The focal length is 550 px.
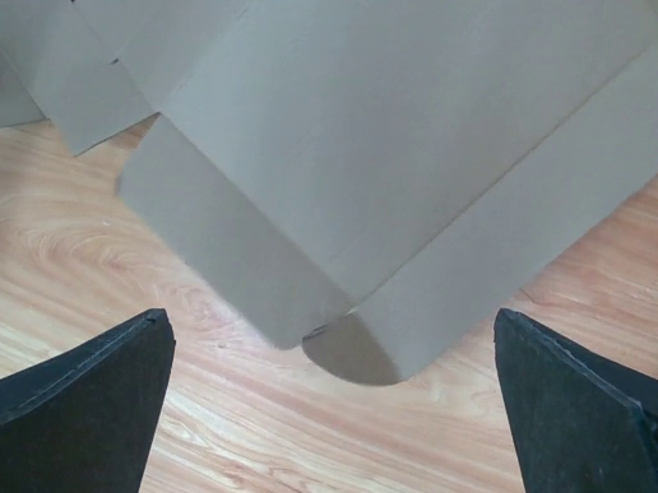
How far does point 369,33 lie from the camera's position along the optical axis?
34.2cm

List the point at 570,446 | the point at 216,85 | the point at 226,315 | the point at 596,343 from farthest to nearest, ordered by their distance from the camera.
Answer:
the point at 226,315
the point at 216,85
the point at 596,343
the point at 570,446

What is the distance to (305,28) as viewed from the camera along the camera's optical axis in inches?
13.67

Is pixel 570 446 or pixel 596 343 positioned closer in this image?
pixel 570 446

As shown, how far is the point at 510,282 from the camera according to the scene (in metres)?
0.333

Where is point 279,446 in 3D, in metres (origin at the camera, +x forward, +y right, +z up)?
(0.381, -0.034, -0.140)

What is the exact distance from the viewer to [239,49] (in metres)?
0.360

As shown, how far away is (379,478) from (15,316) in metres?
0.300

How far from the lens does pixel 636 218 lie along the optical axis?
34.0 cm

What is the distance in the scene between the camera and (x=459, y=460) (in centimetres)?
35.8

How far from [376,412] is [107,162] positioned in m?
0.267

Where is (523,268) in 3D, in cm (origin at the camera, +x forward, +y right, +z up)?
(33.0, 11.8, -1.3)

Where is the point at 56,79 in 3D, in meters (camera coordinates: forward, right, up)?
(0.396, -0.196, 0.121)

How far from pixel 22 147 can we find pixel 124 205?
9.9 centimetres

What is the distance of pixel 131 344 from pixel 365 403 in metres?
0.275

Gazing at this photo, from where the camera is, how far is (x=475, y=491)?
0.356 m

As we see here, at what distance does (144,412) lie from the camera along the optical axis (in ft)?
0.413

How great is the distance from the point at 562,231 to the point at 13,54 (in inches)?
15.81

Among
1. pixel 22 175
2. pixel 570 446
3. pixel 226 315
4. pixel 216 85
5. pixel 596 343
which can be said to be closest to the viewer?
pixel 570 446

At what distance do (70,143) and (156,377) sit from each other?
309 mm

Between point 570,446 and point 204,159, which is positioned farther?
point 204,159

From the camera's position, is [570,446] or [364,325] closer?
[570,446]

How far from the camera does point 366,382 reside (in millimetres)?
356
